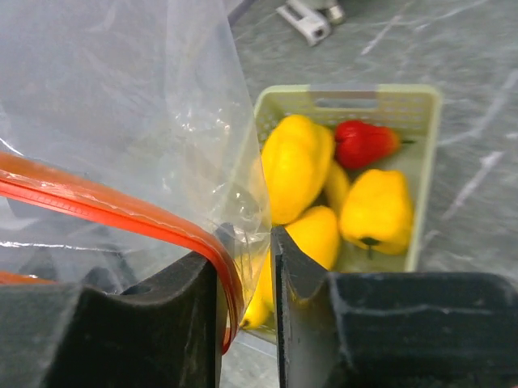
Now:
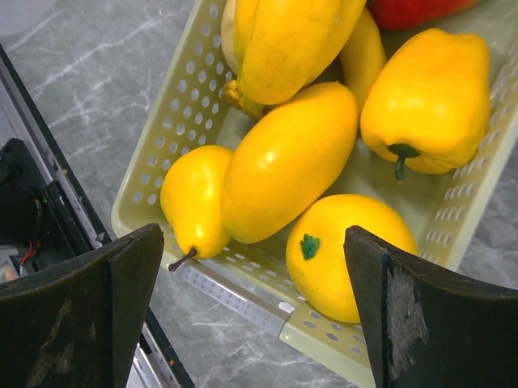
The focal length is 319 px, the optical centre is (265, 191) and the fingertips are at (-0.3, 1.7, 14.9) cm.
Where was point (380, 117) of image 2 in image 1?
[350, 223]
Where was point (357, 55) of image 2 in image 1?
[332, 188]
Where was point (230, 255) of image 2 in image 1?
[269, 329]
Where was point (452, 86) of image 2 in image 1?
[387, 201]
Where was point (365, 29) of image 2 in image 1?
[334, 173]
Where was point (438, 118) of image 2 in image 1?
[383, 220]
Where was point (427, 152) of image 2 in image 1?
[381, 240]
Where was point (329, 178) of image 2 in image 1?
[328, 263]
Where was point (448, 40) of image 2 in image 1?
[382, 175]
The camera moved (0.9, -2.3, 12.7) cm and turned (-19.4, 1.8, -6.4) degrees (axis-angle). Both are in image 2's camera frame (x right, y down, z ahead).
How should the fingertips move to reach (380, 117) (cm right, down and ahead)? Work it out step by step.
In image 1: (350, 223)
Lens distortion: small
Without the rotation = (350, 223) rotated by (19.4, -1.8, 6.4) degrees = (343, 123)
Parallax in x = 343 - 380 = -37 px
Pixels from centre = 343 - 265 = 78 px
Depth = (focal length × move right - pixels from centre × move ahead) / parallax = (319 × 0.9 - 78 × 12.7) / (-37) = (287.1 - 990.6) / (-37) = -703.5 / (-37) = 19.0 cm
Right of the camera = (x - centre x) × depth / focal length = (380 - 265) × 19.0 / 319 = 6.8 cm
Down from the camera = (y - centre y) × depth / focal length = (117 - 191) × 19.0 / 319 = -4.4 cm
Offset = (right, down, depth) - fingertips = (6.8, -4.4, 19.0) - (-0.3, 1.7, 14.9) = (7.1, -6.1, 4.1) cm
Would closing now pinch that exact spot? no
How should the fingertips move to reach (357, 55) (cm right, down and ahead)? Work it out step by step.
In image 1: (332, 188)
Lens distortion: small, but there's too little parallax to triangulate reliably
Depth by eye ≈ 21.9 cm
Right of the camera = (x - centre x) × depth / focal length = (357 - 265) × 21.9 / 319 = 6.3 cm
Down from the camera = (y - centre y) × depth / focal length = (55 - 191) × 21.9 / 319 = -9.3 cm
Offset = (right, down, depth) - fingertips = (6.3, -9.3, 21.9) - (-0.3, 1.7, 14.9) = (6.6, -11.0, 7.0) cm
Would closing now pinch that exact spot? no
